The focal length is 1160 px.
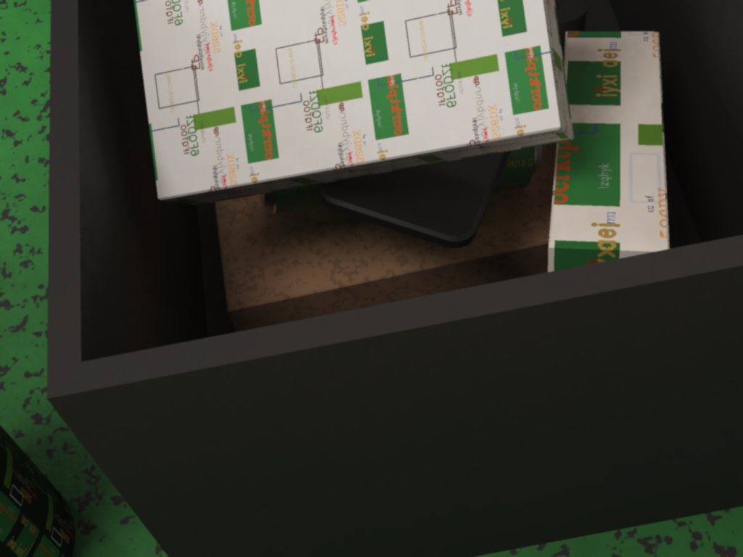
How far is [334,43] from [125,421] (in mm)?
175

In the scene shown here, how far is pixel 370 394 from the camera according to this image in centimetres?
41.2

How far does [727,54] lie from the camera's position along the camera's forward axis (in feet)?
1.751

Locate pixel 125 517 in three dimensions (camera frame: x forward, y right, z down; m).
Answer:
(0.595, -0.125, 0.122)

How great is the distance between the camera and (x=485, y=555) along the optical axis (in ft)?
1.841

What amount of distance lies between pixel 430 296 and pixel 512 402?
7.1 cm

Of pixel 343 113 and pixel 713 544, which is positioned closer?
pixel 343 113

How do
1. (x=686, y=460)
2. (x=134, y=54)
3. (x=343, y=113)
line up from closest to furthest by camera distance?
(x=343, y=113) → (x=686, y=460) → (x=134, y=54)

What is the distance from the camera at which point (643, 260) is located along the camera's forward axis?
1.254 ft

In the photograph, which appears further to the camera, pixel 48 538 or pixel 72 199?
pixel 48 538

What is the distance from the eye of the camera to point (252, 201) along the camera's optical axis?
60.7cm

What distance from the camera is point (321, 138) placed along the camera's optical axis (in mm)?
473

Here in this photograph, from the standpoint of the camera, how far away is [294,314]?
585 mm

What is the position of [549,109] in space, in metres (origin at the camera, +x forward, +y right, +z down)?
(0.444, 0.068, -0.064)

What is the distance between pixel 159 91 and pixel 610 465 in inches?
9.83

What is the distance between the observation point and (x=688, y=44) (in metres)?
0.591

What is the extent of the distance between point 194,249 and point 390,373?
0.929ft
